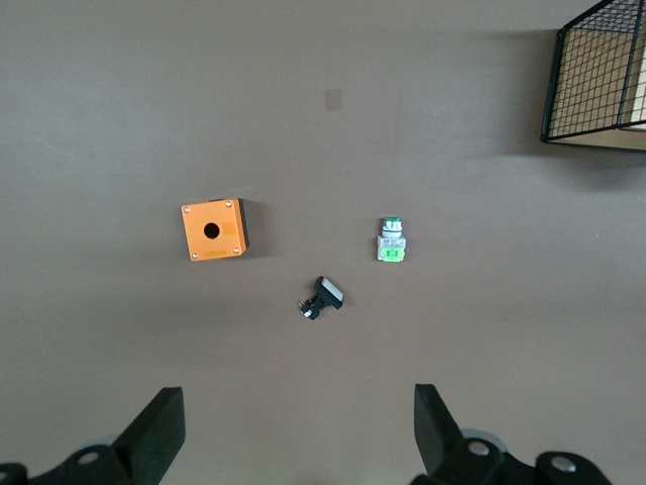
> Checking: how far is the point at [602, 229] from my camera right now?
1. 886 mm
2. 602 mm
2
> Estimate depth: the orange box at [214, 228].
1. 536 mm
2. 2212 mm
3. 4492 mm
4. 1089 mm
1
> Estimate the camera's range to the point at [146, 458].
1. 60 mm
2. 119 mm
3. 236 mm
2
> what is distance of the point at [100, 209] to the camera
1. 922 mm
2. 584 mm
2
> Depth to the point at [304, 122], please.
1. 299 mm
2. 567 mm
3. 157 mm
2
